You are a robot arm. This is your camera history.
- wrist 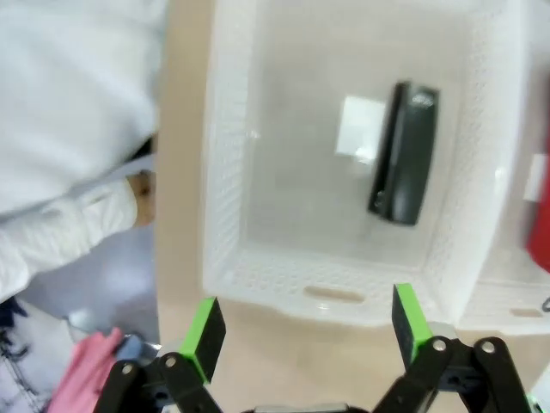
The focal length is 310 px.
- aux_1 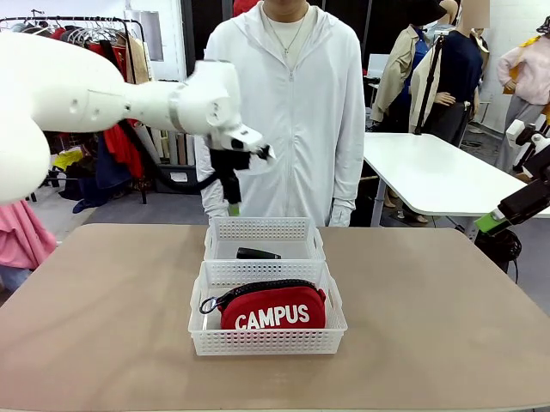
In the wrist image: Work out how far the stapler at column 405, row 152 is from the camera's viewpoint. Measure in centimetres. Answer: Around 21.4 centimetres.
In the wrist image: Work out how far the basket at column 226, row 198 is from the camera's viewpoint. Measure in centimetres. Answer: Around 24.1 centimetres.
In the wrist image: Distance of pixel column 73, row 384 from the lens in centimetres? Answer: Around 111.2 centimetres.
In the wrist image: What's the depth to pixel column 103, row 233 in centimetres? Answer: Around 35.4 centimetres.
